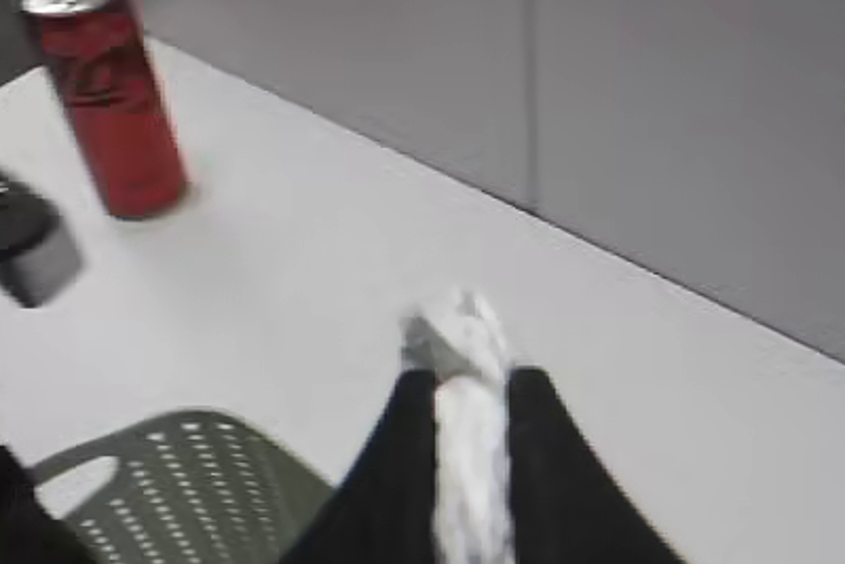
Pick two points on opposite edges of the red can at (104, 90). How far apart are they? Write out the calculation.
Physical size ~ 5.0 cm
Opposite edges: (64, 107), (152, 70)
Size in pixels = sqrt((152 - 64)**2 + (107 - 70)**2) = 95 px
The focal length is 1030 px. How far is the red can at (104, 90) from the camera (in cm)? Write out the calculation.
Depth = focal length * physical size / size in pixels = 1030 * 5.0 / 95 = 54.2 cm
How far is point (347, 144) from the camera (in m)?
0.658
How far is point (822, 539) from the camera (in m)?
0.438
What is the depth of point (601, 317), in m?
0.533
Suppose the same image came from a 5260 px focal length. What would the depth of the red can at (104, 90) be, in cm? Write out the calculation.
Depth = focal length * physical size / size in pixels = 5260 * 5.0 / 95 = 276.8 cm
